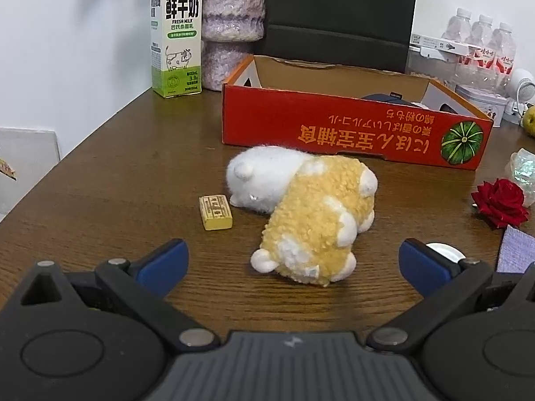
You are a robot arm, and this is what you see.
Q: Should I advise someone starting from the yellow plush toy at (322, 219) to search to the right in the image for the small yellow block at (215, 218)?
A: No
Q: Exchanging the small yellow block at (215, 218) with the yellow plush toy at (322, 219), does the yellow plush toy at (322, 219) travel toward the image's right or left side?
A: Left
